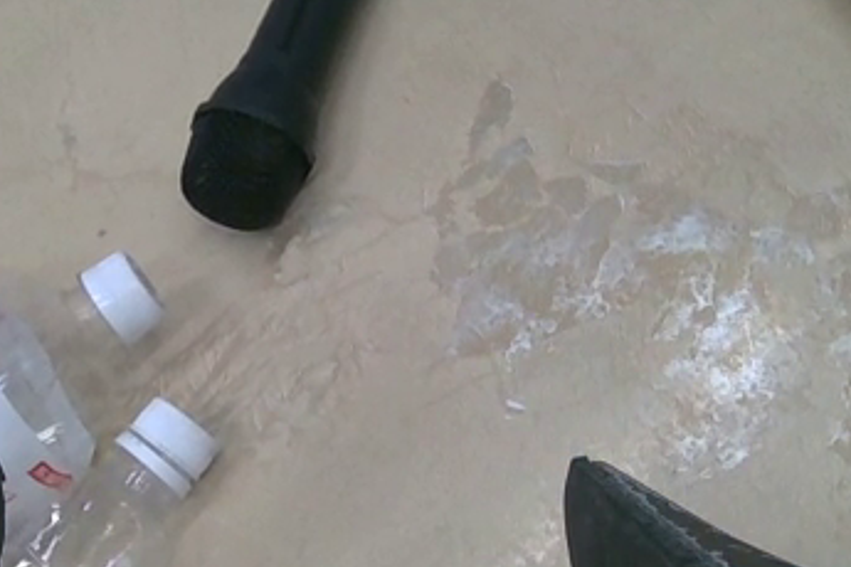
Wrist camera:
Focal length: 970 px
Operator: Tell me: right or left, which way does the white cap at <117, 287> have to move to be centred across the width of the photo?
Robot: right
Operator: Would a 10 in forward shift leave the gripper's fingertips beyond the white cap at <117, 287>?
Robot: yes
